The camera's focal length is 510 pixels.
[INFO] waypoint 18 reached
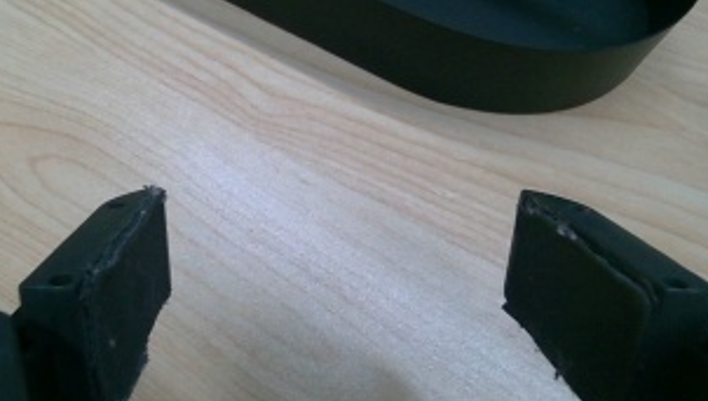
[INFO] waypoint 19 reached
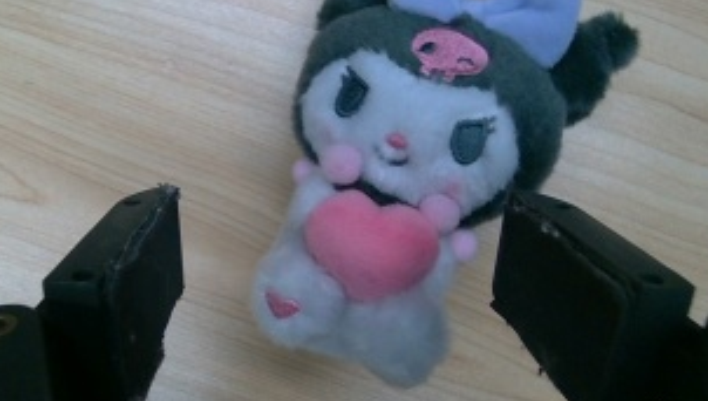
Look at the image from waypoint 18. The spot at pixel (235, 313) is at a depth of 0.129 metres.
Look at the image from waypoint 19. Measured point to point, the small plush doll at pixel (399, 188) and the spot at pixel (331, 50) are 0.041 metres apart.
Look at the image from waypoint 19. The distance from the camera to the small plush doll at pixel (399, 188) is 0.126 metres.
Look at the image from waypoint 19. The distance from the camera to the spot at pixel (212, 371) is 0.158 metres.
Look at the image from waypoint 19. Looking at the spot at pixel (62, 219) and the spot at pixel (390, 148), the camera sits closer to the spot at pixel (390, 148).
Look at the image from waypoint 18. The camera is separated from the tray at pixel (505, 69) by 0.165 metres.
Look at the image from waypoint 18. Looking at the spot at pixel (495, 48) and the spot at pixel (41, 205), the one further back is the spot at pixel (495, 48).
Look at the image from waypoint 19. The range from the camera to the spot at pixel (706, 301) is 0.189 metres.
